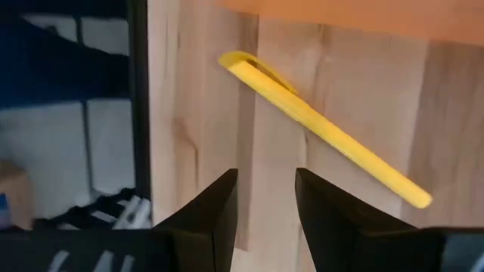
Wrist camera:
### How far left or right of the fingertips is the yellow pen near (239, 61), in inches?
0.6 inches left

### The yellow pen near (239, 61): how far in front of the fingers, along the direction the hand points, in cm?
6.6 centimetres

